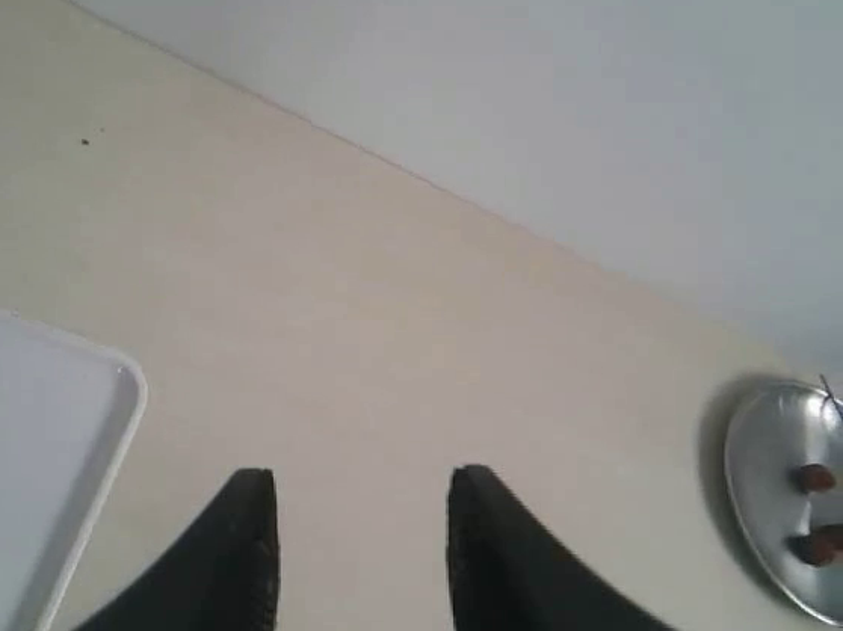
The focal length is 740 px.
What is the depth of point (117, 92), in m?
0.563
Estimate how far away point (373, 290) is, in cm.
57.2
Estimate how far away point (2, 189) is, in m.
0.501
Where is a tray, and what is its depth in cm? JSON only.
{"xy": [787, 426], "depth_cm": 64.9}
